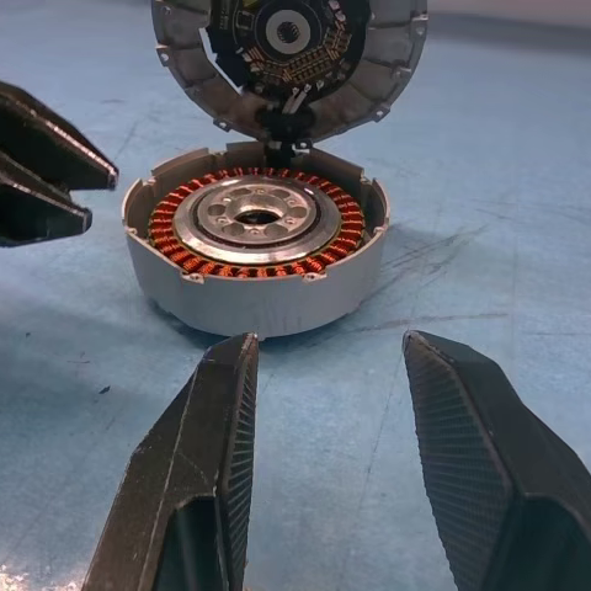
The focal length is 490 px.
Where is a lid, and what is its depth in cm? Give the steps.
Location: (297, 73)
Opposite edges: (172, 73), (411, 73)
Apparent size = 411 − 172 = 239 px
Actual size ≈ 9.3 cm
Depth = focal length × actual size / apparent size = 490 × 9.3 / 239 = 19.1 cm
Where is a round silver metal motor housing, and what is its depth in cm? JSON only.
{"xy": [270, 307], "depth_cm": 15.5}
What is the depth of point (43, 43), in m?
0.435
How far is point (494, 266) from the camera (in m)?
0.209
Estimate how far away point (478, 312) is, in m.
0.187
